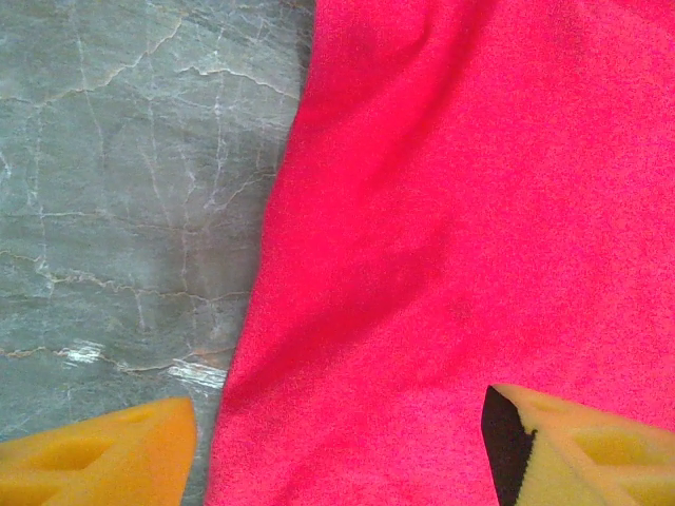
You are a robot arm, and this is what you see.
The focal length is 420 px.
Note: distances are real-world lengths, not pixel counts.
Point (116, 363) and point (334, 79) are 12.4 centimeters apart.
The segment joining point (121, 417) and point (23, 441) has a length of 1.5 centimeters.
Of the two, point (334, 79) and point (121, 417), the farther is point (334, 79).
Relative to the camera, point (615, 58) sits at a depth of 16.1 centimeters.
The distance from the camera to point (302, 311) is 15.1 centimeters.
